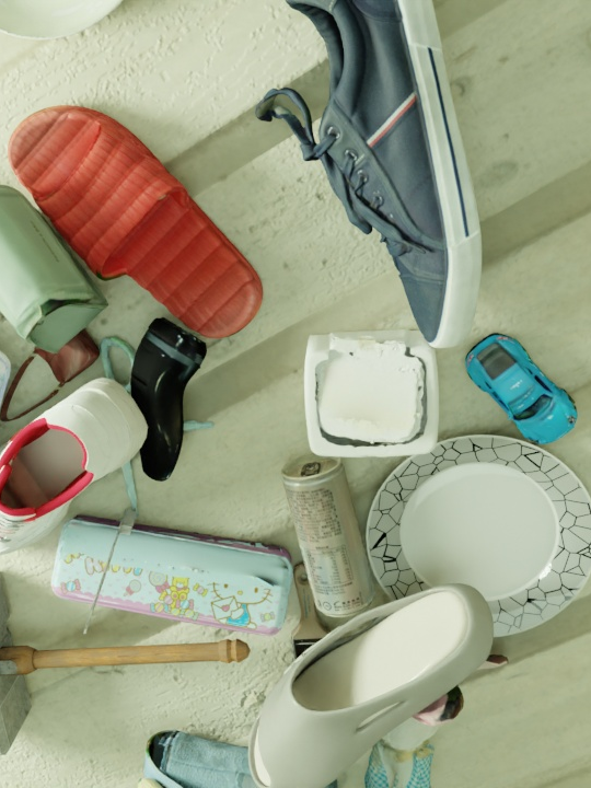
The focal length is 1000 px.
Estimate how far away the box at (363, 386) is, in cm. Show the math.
Edge pixels: (304, 393), (439, 393)
Actual size parallel to the image plane ≈ 10.8 cm
Size in the image = 439 - 304 = 135 px
Depth = focal length · actual size / size in the image = 1000 · 10.8 / 135 = 80.0 cm
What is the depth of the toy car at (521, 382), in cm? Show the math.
Edge pixels: (476, 343), (564, 435)
Actual size parallel to the image plane ≈ 10.2 cm
Size in the image = √((564 - 476)² + (435 - 343)²) = 127 px
Depth = focal length · actual size / size in the image = 1000 · 10.2 / 127 = 80.3 cm
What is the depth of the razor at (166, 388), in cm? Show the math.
Edge pixels: (182, 327), (144, 473)
Actual size parallel to the image plane ≈ 12.8 cm
Size in the image = √((182 - 144)² + (473 - 327)²) = 151 px
Depth = focal length · actual size / size in the image = 1000 · 12.8 / 151 = 84.8 cm
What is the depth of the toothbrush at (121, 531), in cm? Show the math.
Edge pixels: (133, 508), (84, 635)
Actual size parallel to the image plane ≈ 11.2 cm
Size in the image = √((133 - 84)² + (635 - 508)²) = 136 px
Depth = focal length · actual size / size in the image = 1000 · 11.2 / 136 = 82.4 cm
